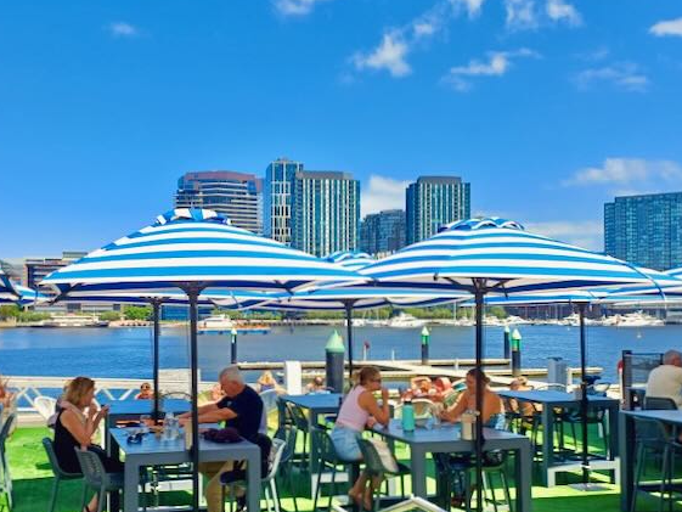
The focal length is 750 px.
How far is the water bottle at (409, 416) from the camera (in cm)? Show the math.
Edges: (408, 401), (408, 431)
True size ≈ 22.7 cm
Size in pixels = 431 − 401 = 30 px
Distance from the camera = focal length × true size / size in pixels = 750 × 22.7 / 30 = 567.5 cm
